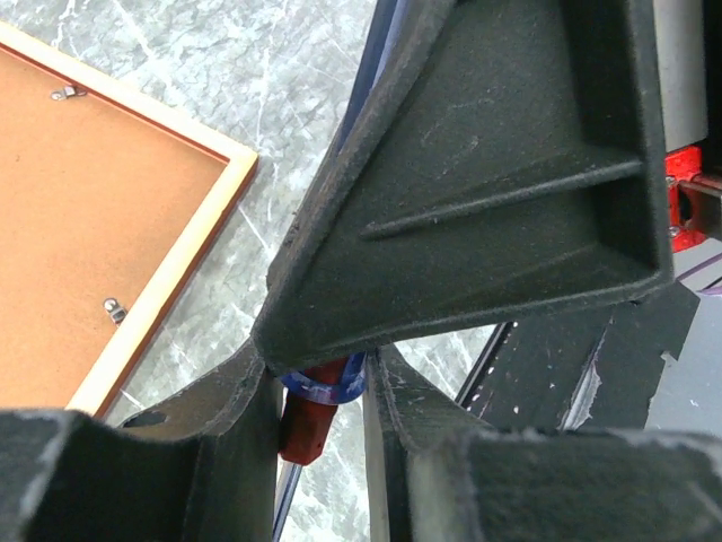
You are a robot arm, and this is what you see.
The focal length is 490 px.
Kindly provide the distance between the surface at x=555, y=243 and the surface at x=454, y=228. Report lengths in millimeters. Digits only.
21
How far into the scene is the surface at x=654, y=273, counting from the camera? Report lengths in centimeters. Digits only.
9.2
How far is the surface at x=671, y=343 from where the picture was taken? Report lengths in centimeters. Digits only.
37.4
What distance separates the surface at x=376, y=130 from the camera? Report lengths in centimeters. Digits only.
8.8
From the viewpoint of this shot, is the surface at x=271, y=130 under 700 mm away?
yes
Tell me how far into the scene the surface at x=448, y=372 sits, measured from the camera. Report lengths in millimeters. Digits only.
321
